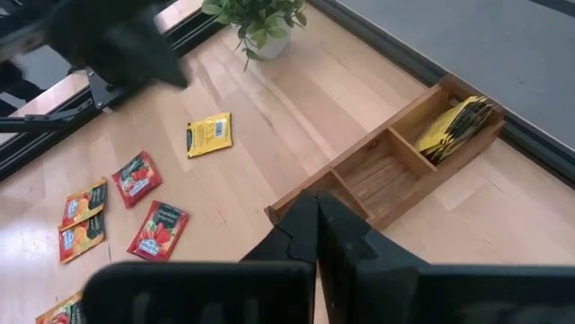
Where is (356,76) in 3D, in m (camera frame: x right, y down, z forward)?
(0.101, -0.119, 0.417)

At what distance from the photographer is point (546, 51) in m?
1.22

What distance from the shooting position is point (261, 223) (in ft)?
1.18

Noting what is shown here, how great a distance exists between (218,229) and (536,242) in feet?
1.10

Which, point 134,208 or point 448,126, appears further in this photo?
point 134,208

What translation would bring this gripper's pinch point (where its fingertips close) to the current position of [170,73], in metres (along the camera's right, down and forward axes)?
(-0.092, -0.080, 0.096)

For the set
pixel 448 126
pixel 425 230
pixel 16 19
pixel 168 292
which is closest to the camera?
pixel 168 292

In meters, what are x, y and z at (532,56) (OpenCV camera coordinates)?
(1.048, -0.442, 1.228)

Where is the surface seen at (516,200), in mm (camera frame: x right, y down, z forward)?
(230, 40, 288)

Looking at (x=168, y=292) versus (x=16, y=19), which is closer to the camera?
(x=168, y=292)

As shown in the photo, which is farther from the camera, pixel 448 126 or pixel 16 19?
pixel 448 126

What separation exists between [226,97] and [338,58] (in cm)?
18.6

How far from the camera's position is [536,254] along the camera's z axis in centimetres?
26.3

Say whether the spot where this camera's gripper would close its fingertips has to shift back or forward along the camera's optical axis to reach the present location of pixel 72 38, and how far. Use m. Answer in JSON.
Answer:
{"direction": "forward", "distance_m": 0.071}

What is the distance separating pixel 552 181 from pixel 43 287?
2.095 ft

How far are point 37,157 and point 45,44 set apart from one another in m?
0.50

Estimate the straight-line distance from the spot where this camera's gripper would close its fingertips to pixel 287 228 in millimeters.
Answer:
34

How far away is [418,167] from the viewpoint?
308 mm

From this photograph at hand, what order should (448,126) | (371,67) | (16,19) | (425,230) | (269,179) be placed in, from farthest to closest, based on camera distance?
1. (371,67)
2. (269,179)
3. (425,230)
4. (448,126)
5. (16,19)

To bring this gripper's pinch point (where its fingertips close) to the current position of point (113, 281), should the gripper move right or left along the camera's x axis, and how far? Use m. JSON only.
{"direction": "left", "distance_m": 0.031}

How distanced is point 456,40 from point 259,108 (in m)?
1.36

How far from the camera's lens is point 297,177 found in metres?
0.37

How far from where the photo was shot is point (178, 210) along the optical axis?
399 mm

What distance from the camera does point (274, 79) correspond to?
463mm

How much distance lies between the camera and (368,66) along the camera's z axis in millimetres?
418

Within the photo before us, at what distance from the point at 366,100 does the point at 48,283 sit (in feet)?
1.68

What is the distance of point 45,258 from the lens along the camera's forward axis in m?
0.43
